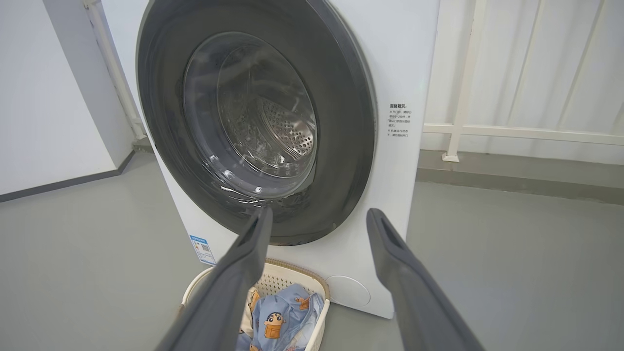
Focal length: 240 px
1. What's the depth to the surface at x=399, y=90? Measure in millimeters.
305 millimeters
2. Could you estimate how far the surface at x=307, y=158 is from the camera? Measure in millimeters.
444 millimeters
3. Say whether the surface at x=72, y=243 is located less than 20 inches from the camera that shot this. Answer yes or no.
No
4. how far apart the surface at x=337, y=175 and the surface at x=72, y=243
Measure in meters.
1.120 meters
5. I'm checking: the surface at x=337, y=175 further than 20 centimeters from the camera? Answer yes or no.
Yes
